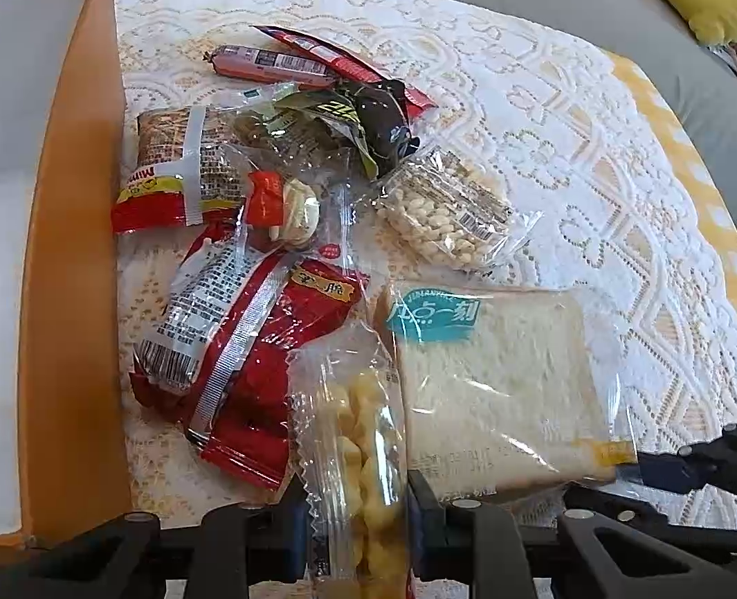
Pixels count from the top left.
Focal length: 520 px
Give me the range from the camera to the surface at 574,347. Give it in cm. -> Roughly 25.8 cm.
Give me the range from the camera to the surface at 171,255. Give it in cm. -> Roughly 25.9 cm.
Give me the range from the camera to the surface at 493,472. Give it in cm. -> Roughly 21.1 cm.
